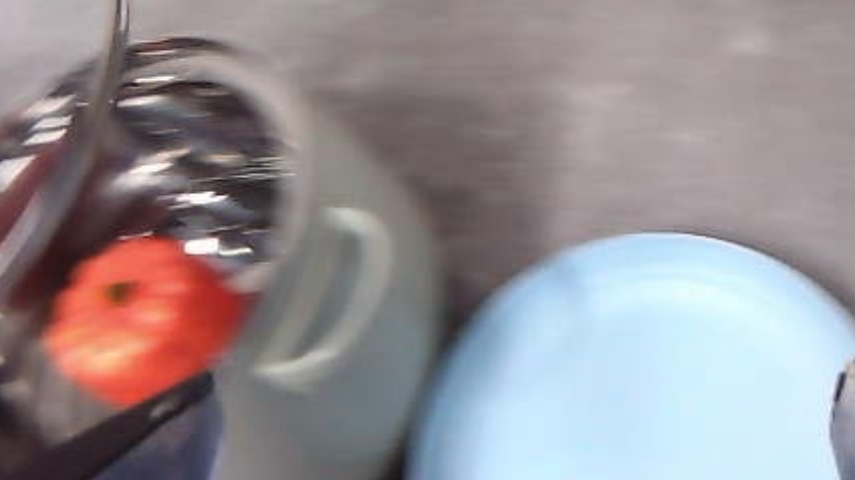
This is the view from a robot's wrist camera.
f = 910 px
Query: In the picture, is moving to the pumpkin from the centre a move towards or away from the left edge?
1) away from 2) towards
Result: 2
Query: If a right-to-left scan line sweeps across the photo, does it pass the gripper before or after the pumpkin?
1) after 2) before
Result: 2
